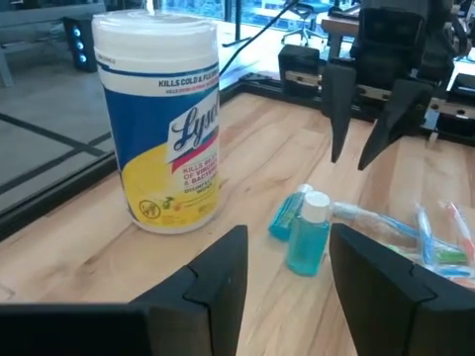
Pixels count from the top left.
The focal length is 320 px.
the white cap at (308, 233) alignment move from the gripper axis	right 31 millimetres / down 92 millimetres
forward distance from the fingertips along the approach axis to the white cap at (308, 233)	166 millimetres
